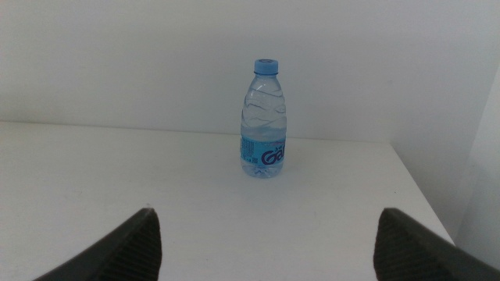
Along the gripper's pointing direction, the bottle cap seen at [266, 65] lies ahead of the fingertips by 0.372 m.
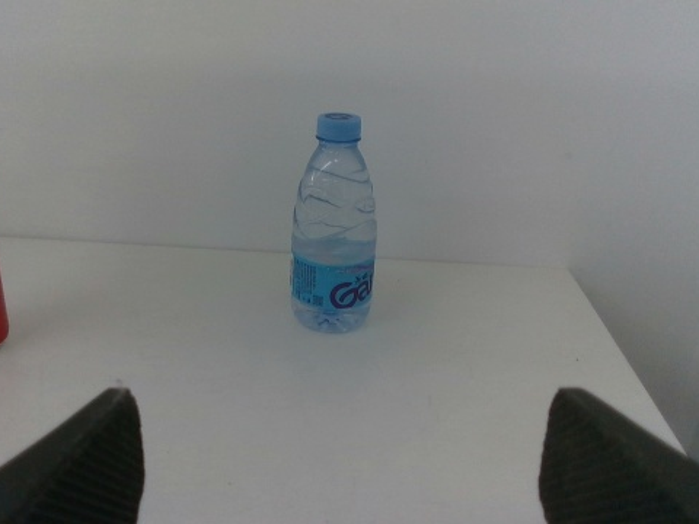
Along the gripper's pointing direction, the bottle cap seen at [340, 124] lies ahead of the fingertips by 0.373 m.
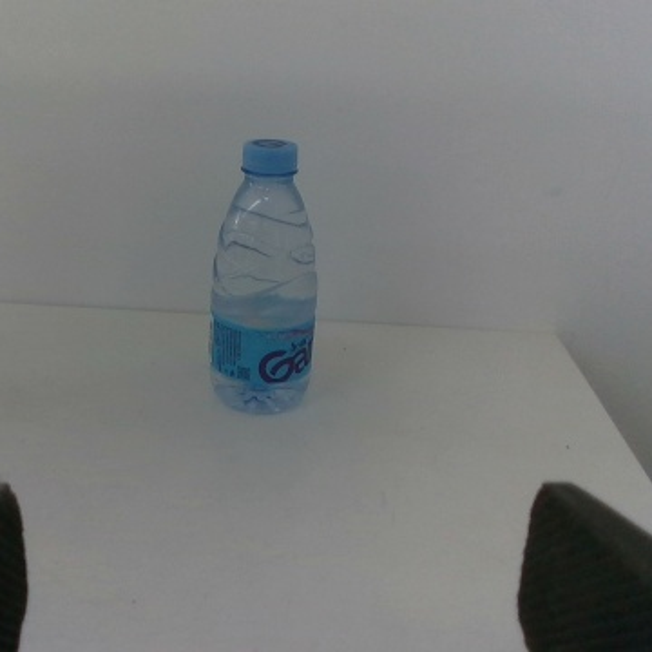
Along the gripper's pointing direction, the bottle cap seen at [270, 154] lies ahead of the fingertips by 0.372 m.
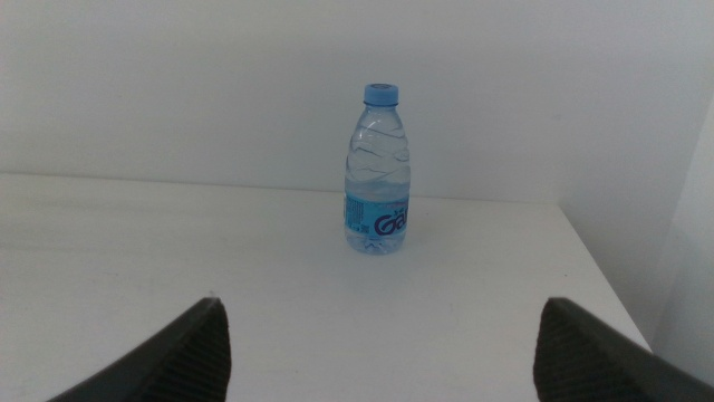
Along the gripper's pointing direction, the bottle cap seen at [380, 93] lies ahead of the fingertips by 0.373 m.
